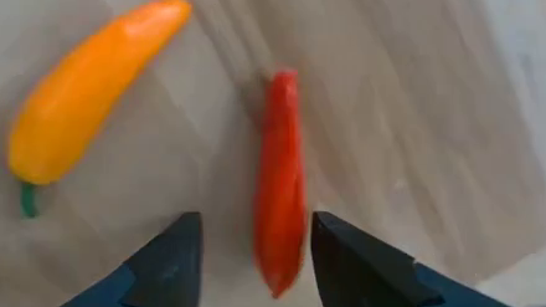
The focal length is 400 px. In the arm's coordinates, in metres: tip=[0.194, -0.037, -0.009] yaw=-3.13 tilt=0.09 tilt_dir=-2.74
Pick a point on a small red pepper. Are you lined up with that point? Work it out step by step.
Small red pepper: at (279, 178)
Going straight down, the gripper lands at: (264, 228)
Offset right in the picture ≈ 0.002 m
Offset up in the picture ≈ 0.017 m
Picture right, in the arm's axes = (cos(yaw), sin(yaw)) = (cos(-3.13), sin(-3.13)) = (-1.000, -0.012)
Picture up, in the arm's axes = (-sin(yaw), cos(yaw)) = (0.012, -1.000)
Move = offset right × picture right + offset up × picture up = 0.002 × (-1.000, -0.012) + 0.017 × (0.012, -1.000) = (-0.002, -0.017) m
New position = tip + move = (0.194, -0.037) + (-0.002, -0.017) = (0.192, -0.054) m
Distance to move = √((-0.002)² + (-0.017)²) = 0.017 m
Lined up (within 0.02 m)? 0.017 < 0.02, so yes
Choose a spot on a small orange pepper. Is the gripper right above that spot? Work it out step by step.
Small orange pepper: at (92, 88)
Going straight down, the gripper lands at: (264, 228)
Offset right in the picture ≈ -0.041 m
Offset up in the picture ≈ 0.039 m
Picture right, in the arm's axes = (cos(yaw), sin(yaw)) = (cos(-3.13), sin(-3.13)) = (-1.000, -0.012)
Picture up, in the arm's axes = (-sin(yaw), cos(yaw)) = (0.012, -1.000)
Move = offset right × picture right + offset up × picture up = -0.041 × (-1.000, -0.012) + 0.039 × (0.012, -1.000) = (0.041, -0.039) m
New position = tip + move = (0.194, -0.037) + (0.041, -0.039) = (0.235, -0.076) m
Distance to move = √(0.041² + (-0.039)²) = 0.057 m
Lined up (within 0.02 m)? 0.057 ≥ 0.02, so no
